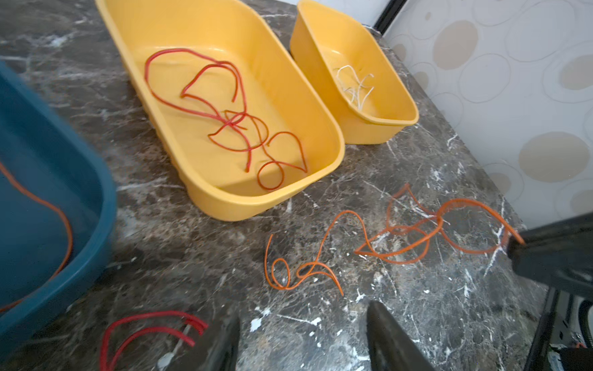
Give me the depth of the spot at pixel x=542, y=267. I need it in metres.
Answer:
Roughly 0.103 metres.
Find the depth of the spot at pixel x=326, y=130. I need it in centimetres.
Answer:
I'd estimate 25.1 centimetres.
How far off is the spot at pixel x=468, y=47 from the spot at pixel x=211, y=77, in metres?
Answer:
Roughly 0.633 metres.
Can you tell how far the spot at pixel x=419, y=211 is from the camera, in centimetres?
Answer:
It's 34.6 centimetres away.
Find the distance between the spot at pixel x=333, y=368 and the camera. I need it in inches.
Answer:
The depth is 7.6 inches.
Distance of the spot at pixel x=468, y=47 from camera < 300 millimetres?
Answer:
No
